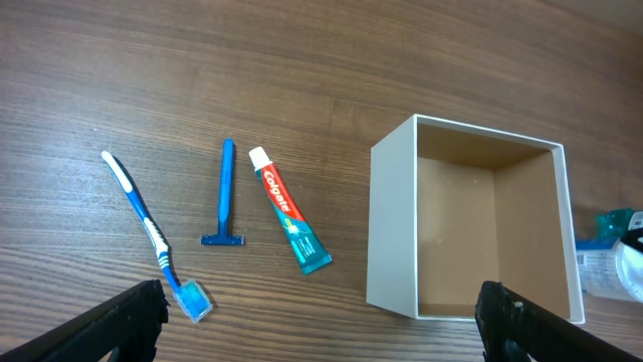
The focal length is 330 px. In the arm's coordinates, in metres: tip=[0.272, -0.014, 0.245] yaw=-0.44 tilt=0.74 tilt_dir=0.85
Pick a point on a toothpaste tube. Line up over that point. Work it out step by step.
Toothpaste tube: at (313, 256)
Where the gripper would land: (257, 273)
Error right in the image ≈ 0.058 m
Error up in the image ≈ 0.017 m
Image right, in the arm's axes = (cos(yaw), sin(yaw)) = (cos(-0.44), sin(-0.44)) = (0.905, -0.426)
Image up, in the arm's axes = (-sin(yaw), cos(yaw)) = (0.426, 0.905)
Move = error right × image right + error up × image up = 0.058 × (0.905, -0.426) + 0.017 × (0.426, 0.905) = (0.060, -0.009) m
Target = tip + move = (0.272, -0.014) + (0.060, -0.009) = (0.332, -0.023) m
Distance to move = √(0.060² + (-0.009)²) = 0.061 m
Lined up to begin with (within 0.02 m)? 0.061 ≥ 0.02, so no
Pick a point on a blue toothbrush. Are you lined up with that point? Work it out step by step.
Blue toothbrush: at (191, 297)
Where the gripper would land: (257, 273)
Error right in the image ≈ -0.061 m
Error up in the image ≈ -0.022 m
Image right, in the arm's axes = (cos(yaw), sin(yaw)) = (cos(-0.44), sin(-0.44)) = (0.905, -0.426)
Image up, in the arm's axes = (-sin(yaw), cos(yaw)) = (0.426, 0.905)
Move = error right × image right + error up × image up = -0.061 × (0.905, -0.426) + (-0.022) × (0.426, 0.905) = (-0.065, 0.006) m
Target = tip + move = (0.272, -0.014) + (-0.065, 0.006) = (0.207, -0.008) m
Distance to move = √((-0.065)² + 0.006²) = 0.065 m
Lined up (within 0.02 m)? 0.065 ≥ 0.02, so no
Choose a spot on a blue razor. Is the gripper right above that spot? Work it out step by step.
Blue razor: at (222, 239)
Where the gripper would land: (257, 273)
Error right in the image ≈ -0.037 m
Error up in the image ≈ 0.032 m
Image right, in the arm's axes = (cos(yaw), sin(yaw)) = (cos(-0.44), sin(-0.44)) = (0.905, -0.426)
Image up, in the arm's axes = (-sin(yaw), cos(yaw)) = (0.426, 0.905)
Move = error right × image right + error up × image up = -0.037 × (0.905, -0.426) + 0.032 × (0.426, 0.905) = (-0.020, 0.045) m
Target = tip + move = (0.272, -0.014) + (-0.020, 0.045) = (0.252, 0.031) m
Distance to move = √((-0.020)² + 0.045²) = 0.049 m
Lined up (within 0.02 m)? 0.049 ≥ 0.02, so no
